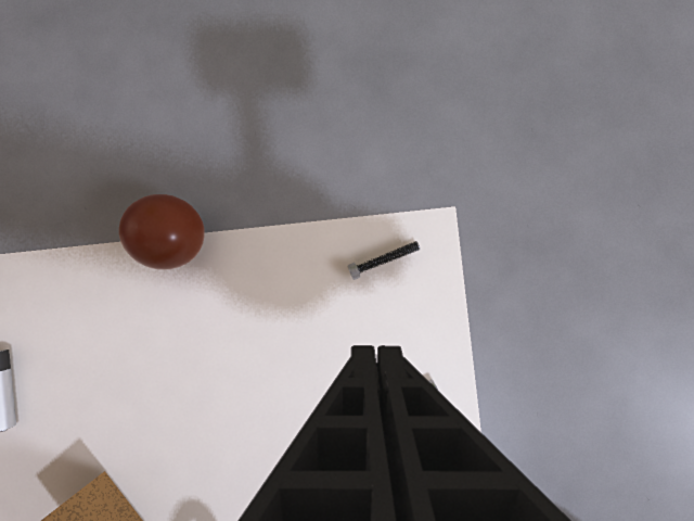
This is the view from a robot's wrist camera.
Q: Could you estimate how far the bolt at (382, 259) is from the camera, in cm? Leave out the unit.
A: 19.0
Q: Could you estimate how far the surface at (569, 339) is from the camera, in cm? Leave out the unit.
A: 19.2
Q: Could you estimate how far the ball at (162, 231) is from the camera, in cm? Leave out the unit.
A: 16.4
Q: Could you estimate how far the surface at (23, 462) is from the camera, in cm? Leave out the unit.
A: 20.0
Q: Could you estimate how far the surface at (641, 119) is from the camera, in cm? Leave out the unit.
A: 19.5
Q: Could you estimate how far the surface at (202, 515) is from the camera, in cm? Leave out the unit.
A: 19.5
